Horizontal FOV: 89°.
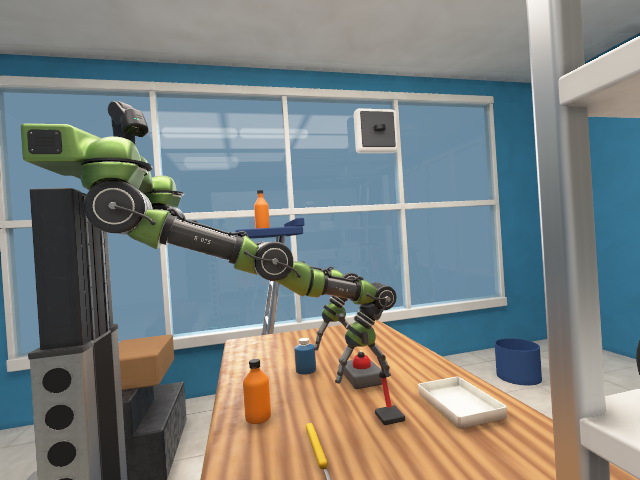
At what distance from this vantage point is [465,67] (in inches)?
135.84

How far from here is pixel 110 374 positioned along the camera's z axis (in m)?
0.988

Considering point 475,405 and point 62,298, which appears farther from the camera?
point 475,405

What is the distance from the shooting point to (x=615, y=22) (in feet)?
9.298

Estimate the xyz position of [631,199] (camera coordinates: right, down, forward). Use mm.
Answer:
(3025, -393, 3166)

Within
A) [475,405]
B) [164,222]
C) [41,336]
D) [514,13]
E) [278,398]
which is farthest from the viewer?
[514,13]

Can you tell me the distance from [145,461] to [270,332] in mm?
1024

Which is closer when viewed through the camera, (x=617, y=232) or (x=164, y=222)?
(x=164, y=222)

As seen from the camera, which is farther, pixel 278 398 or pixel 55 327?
pixel 278 398

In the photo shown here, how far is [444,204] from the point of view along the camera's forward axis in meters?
3.599

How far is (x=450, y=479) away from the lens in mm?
716

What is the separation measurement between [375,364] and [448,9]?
2.711m

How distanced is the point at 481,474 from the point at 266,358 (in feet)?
3.330

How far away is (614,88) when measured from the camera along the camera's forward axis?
33.6 centimetres

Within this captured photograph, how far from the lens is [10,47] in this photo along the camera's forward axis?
2631mm

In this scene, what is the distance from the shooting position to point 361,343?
36.65 inches

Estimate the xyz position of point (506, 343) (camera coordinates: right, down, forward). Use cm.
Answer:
(181.9, 101.0, 318.0)

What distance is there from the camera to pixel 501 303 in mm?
3733

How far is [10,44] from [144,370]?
2794 mm

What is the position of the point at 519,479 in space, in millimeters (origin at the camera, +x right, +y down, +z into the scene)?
(431, 517, 704)

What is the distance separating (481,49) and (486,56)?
17.8 centimetres

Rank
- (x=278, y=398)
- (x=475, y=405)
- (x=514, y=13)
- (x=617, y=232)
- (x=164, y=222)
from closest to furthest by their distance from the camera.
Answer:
(x=164, y=222), (x=475, y=405), (x=278, y=398), (x=514, y=13), (x=617, y=232)

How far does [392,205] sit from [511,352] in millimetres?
1742
